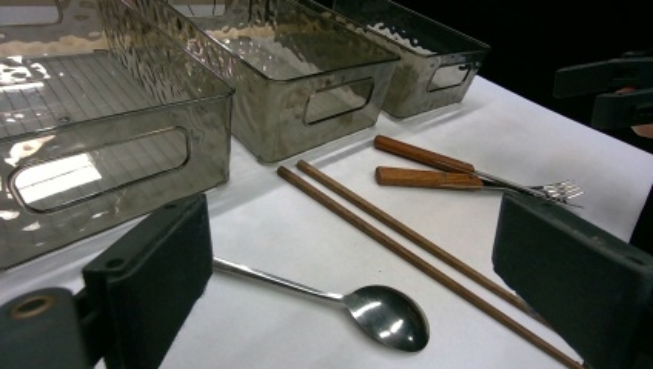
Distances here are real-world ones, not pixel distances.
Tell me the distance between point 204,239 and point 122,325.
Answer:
That's roughly 3.3 cm.
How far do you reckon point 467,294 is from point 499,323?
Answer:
Roughly 2.5 cm in a straight line.
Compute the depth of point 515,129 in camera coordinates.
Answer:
It's about 43.0 cm away.
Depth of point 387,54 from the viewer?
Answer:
Point 387,54 sits about 32.4 cm away.
